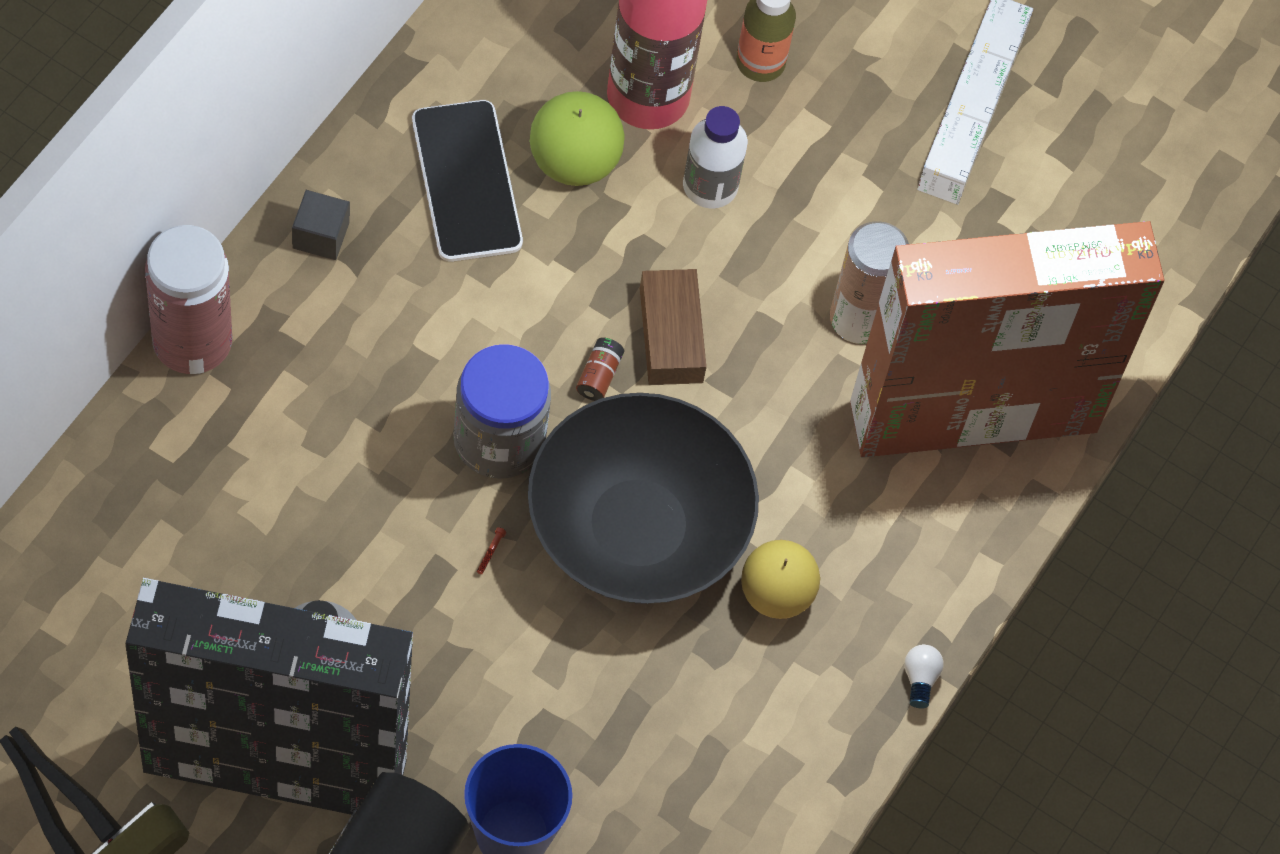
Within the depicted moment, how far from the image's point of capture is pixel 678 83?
3144mm

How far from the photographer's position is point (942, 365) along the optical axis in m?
2.931

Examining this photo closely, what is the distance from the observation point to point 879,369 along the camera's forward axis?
295.8 cm

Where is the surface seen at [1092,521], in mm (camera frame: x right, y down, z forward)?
(502, 105, 3940)

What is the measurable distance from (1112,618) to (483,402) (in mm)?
1166

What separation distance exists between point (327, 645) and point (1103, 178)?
94.3cm

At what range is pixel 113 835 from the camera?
273.8 centimetres

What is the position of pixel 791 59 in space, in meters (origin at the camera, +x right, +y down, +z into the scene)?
(0.139, -0.336, 3.247)

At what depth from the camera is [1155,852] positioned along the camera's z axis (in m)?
3.775

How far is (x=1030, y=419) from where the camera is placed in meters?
3.056

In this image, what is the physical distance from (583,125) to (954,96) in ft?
1.129

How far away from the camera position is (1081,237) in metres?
2.861

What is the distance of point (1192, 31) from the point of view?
3.295 metres

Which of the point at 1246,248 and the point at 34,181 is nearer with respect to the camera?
the point at 34,181

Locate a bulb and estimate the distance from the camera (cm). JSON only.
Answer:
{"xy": [922, 673], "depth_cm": 296.1}

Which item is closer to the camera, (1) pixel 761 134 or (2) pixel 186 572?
(2) pixel 186 572

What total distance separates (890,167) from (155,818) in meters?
0.937

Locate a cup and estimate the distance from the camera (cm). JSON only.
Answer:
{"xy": [517, 799], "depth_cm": 290.7}
